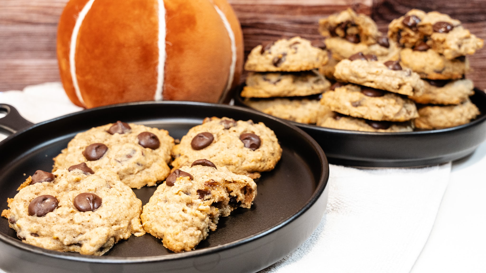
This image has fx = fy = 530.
- How wide is the stack of cookies at <438, 65> from the gripper's point of view?
a) 6.3 centimeters
b) 3.6 centimeters
- a
- The stack of cookies at <438, 65> and the chocolate chip at <42, 205>: which of them is farther from the lens?
a) the chocolate chip
b) the stack of cookies
- b
- How big is the stack of cookies at <438, 65> along its longest side?
a) 9.3 centimeters
b) 6.3 centimeters
c) 4.2 centimeters
- a
- What is the longest dimension of the chocolate chip at <42, 205>? In centimetres, please.
- 1.7 centimeters.
